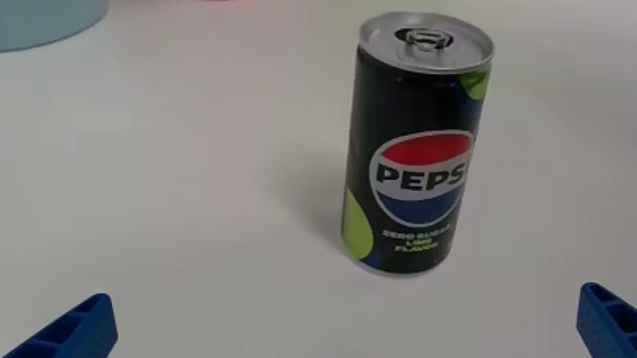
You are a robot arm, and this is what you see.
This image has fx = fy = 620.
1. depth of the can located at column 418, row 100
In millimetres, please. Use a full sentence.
The photo places the can located at column 418, row 100 at a depth of 225 millimeters.
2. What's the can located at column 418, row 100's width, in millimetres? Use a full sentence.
The physical width of the can located at column 418, row 100 comes out to 48 millimeters.
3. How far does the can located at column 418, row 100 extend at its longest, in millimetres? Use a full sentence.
In the real world, the longest dimension of the can located at column 418, row 100 is about 114 millimeters.
